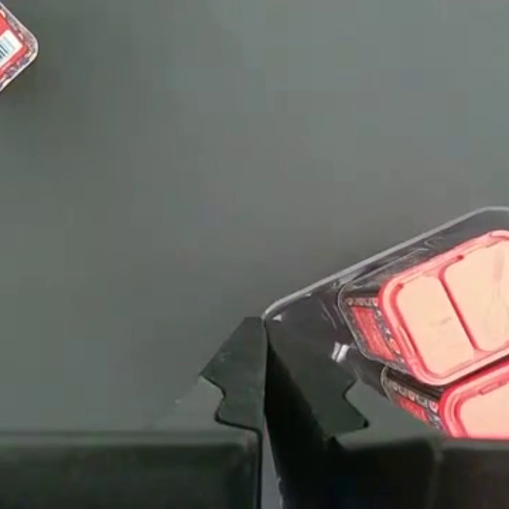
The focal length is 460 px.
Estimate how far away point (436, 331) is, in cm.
18.5
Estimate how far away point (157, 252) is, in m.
0.276
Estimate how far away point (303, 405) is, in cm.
6.8
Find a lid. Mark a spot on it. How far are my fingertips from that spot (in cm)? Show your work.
Where the fingertips would meet: pixel (268, 334), depth ≈ 10.9 cm
Lid: pixel (467, 304), depth ≈ 18.6 cm
Forward = object depth − fingertip depth = 18.6 − 10.9 = 7.7 cm
Right of the fingertips ≈ 8.9 cm
Down from the fingertips ≈ 0.1 cm
Distance = √(forward² + right² + down²) = √(7.7² + 8.9² + 0.1²) = 11.8 cm
